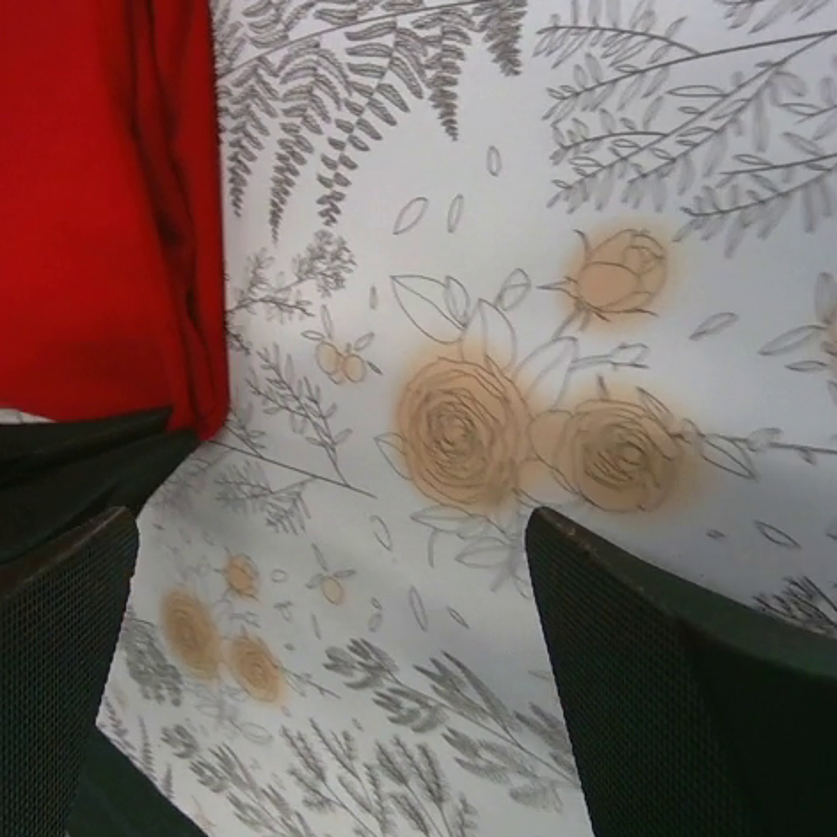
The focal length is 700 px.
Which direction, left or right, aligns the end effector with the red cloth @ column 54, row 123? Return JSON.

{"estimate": "left"}

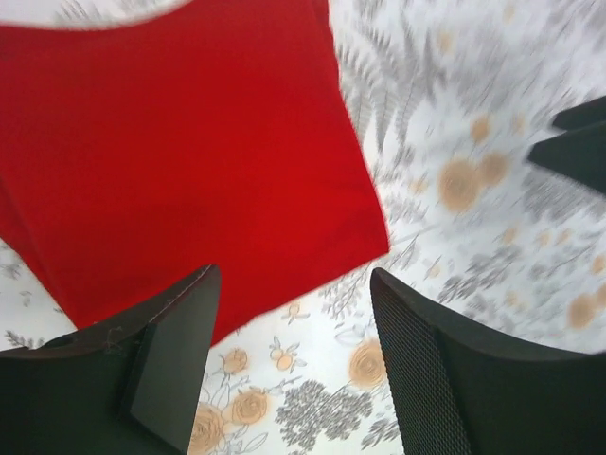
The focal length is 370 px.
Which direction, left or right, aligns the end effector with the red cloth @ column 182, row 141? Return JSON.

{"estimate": "left"}

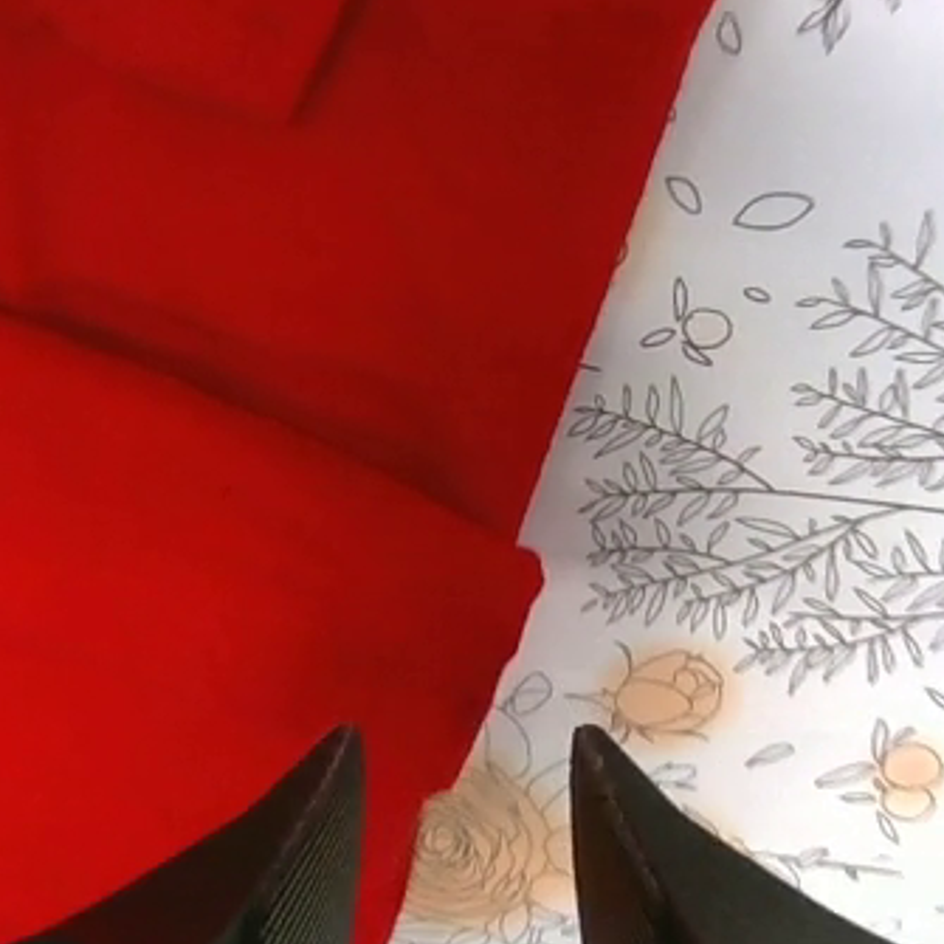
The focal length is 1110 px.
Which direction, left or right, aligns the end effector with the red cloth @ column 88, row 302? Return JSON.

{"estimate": "left"}

